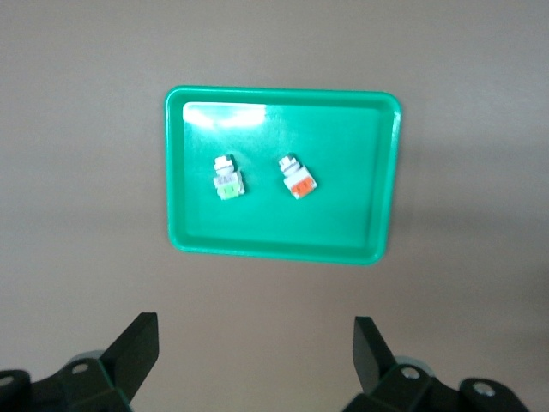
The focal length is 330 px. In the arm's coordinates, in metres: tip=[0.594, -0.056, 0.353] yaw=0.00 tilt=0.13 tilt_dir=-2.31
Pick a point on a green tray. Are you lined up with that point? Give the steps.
Green tray: at (340, 133)
Where the gripper would land: (290, 207)
Error right in the picture: about 0.074 m
Error up in the picture: about 0.111 m
Picture right, in the arm's axes = (cos(yaw), sin(yaw)) = (cos(0.00), sin(0.00)) = (1.000, 0.000)
Picture up, in the arm's axes = (-sin(yaw), cos(yaw)) = (0.000, 1.000)
Move = error right * picture right + error up * picture up = 0.074 * (1.000, 0.000) + 0.111 * (0.000, 1.000) = (0.074, 0.111) m
Goal = tip + move = (0.594, -0.056) + (0.074, 0.111) = (0.668, 0.055) m
Length of the move = sqrt(0.074^2 + 0.111^2) = 0.133 m
Lined up (within 0.02 m)? 0.133 >= 0.02, so no
